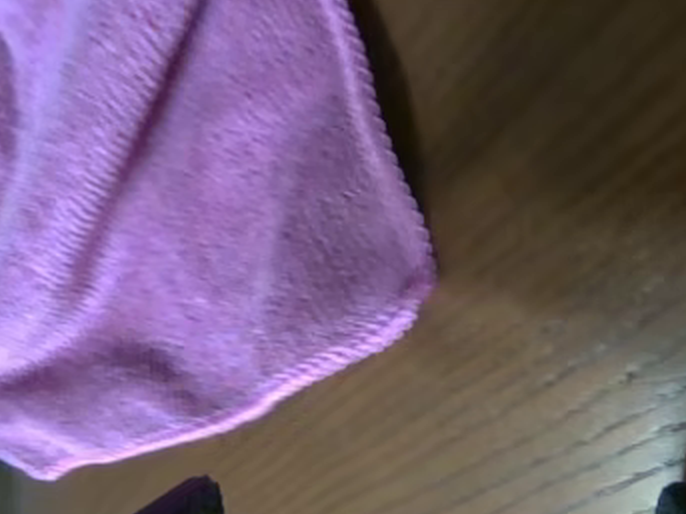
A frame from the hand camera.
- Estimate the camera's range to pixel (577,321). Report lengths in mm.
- approximately 99 mm
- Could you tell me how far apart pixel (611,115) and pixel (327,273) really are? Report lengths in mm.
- approximately 59 mm
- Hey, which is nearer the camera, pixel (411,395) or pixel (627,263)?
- pixel (627,263)
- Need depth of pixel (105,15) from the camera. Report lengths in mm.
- approximately 131 mm
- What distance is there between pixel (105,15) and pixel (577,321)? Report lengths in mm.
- approximately 103 mm
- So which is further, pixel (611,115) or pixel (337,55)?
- pixel (337,55)
